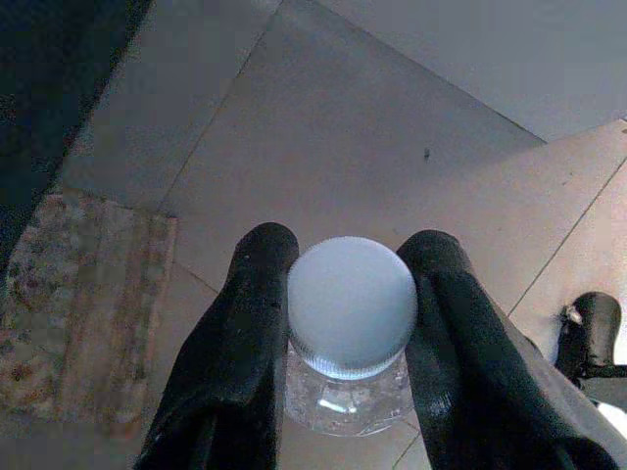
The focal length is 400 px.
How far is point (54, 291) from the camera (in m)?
0.694
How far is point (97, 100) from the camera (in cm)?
68.5
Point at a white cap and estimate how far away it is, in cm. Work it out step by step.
Pixel: (351, 289)
Endpoints: (352, 237), (352, 379)
Apparent span = 379 − 237 = 142 px
Physical span ≈ 2.9 cm
Depth = focal length × physical span ÷ apparent span = 400 × 2.9 ÷ 142 = 8.2 cm
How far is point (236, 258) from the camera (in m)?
0.089
